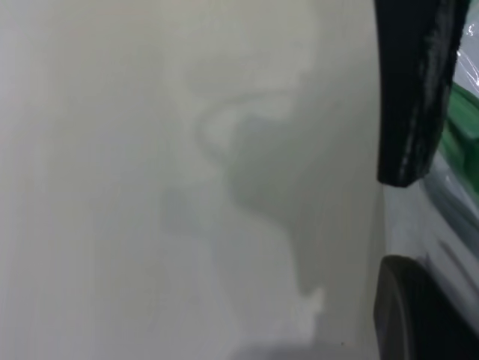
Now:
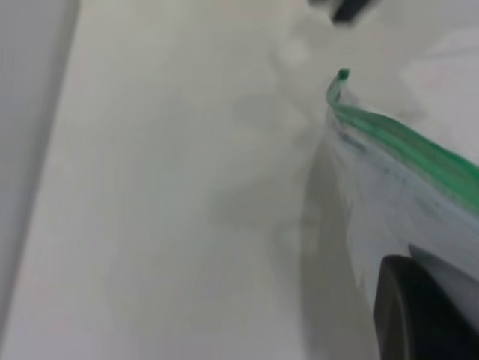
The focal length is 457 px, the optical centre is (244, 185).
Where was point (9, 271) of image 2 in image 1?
out of view
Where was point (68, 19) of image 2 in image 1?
out of view
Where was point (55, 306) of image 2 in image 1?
out of view
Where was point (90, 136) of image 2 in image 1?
out of view
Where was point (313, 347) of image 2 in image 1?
out of view
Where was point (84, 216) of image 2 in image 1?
out of view
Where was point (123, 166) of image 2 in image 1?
out of view
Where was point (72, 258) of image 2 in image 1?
out of view
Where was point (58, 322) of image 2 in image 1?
out of view
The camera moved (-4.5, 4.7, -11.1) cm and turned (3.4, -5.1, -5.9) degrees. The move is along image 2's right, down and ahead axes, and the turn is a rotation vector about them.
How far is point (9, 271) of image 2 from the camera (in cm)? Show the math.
Match in image 1: out of view, so can't triangulate
Depth ≈ 36.7 cm
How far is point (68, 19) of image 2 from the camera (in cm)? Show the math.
Match in image 1: out of view, so can't triangulate
Depth ≈ 45.5 cm
